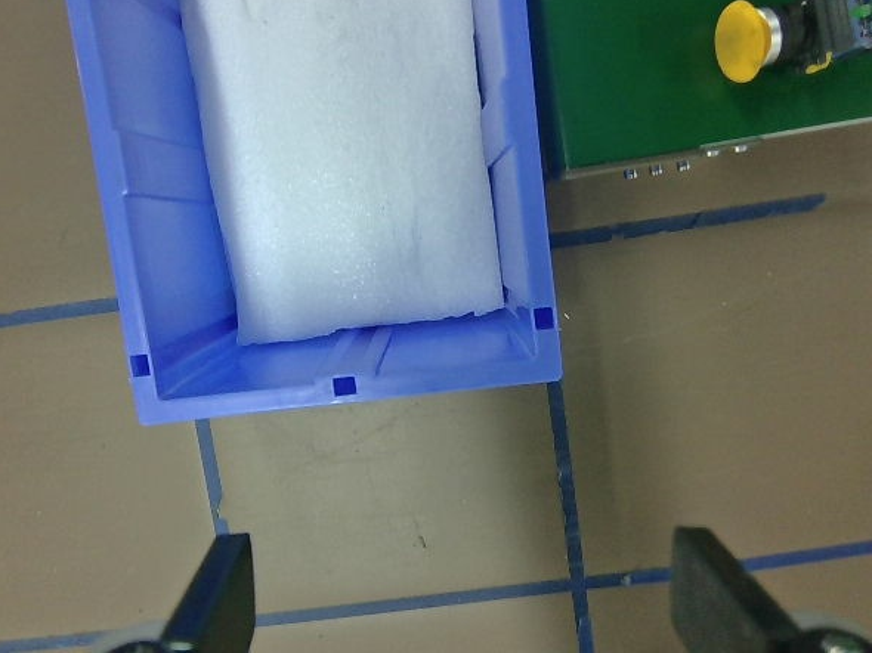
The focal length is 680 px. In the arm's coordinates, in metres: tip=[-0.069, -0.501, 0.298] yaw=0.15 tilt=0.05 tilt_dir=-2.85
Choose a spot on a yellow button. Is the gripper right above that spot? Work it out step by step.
Yellow button: at (742, 33)
Going straight down, the gripper lands at: (445, 386)
Offset right in the picture ≈ 0.149 m
Offset up in the picture ≈ 0.169 m
Picture right, in the arm's axes = (cos(yaw), sin(yaw)) = (cos(0.15), sin(0.15)) = (0.989, 0.149)
Picture up, in the arm's axes = (-sin(yaw), cos(yaw)) = (-0.149, 0.989)
Move = offset right * picture right + offset up * picture up = 0.149 * (0.989, 0.149) + 0.169 * (-0.149, 0.989) = (0.122, 0.189) m
Goal = tip + move = (-0.069, -0.501) + (0.122, 0.189) = (0.053, -0.312) m
Distance to move = sqrt(0.122^2 + 0.189^2) = 0.225 m
Lined up (within 0.02 m)? 0.225 >= 0.02, so no
